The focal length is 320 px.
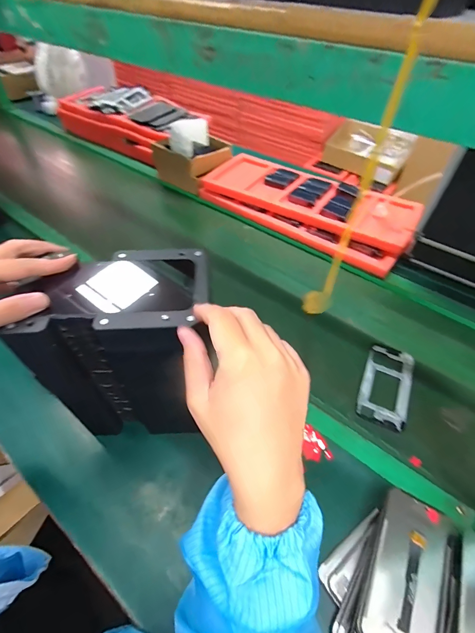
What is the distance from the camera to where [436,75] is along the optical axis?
189mm

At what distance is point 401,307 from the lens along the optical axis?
67.8 cm

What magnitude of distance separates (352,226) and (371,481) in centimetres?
57.1

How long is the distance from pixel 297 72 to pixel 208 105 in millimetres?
2012

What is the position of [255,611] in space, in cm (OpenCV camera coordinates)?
(1.1, 18.9, 20.2)

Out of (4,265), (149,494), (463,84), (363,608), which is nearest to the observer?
(463,84)

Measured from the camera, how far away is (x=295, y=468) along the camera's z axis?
229 millimetres

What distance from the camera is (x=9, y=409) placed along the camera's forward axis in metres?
0.485

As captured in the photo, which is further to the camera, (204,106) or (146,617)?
(204,106)

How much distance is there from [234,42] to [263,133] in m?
1.991

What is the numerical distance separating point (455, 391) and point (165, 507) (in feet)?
1.686

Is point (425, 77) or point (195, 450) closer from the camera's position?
point (425, 77)

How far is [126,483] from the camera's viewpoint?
0.441m

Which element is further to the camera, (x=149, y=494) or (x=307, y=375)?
(x=149, y=494)

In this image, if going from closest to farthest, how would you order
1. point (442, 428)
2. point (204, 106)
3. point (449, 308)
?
1. point (442, 428)
2. point (449, 308)
3. point (204, 106)

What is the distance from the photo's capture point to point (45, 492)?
431mm

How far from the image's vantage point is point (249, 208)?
861 mm

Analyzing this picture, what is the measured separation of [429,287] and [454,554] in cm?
51.6

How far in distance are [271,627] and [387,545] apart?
0.232 m

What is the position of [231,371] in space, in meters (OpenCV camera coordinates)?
(-0.004, 0.038, 0.215)

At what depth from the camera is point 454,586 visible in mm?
335

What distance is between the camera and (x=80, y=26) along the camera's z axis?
1.091 feet

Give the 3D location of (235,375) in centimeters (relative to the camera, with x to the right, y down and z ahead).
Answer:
(-0.1, 4.0, 21.5)
